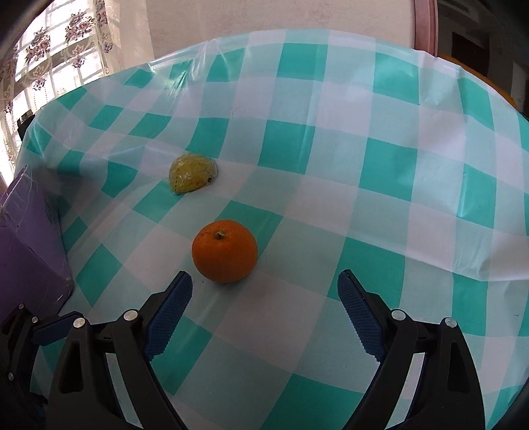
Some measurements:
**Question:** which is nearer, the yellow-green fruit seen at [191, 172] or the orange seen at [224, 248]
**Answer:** The orange.

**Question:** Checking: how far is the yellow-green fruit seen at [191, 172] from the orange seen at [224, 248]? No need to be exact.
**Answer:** 5 inches.

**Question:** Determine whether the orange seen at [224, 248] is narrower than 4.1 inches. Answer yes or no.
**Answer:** Yes.

